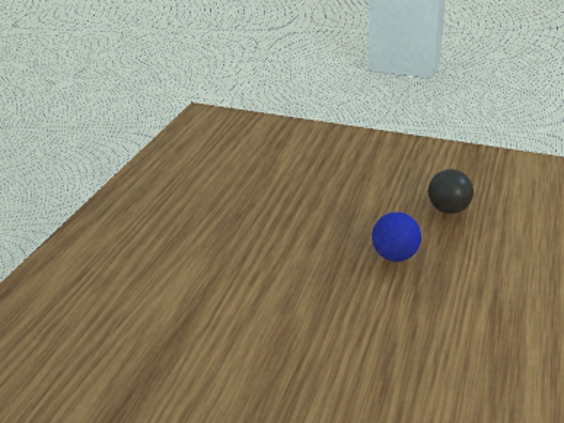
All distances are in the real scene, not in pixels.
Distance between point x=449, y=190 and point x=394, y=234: 8 cm
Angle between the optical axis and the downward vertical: 54 degrees
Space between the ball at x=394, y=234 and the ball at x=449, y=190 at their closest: 4 cm
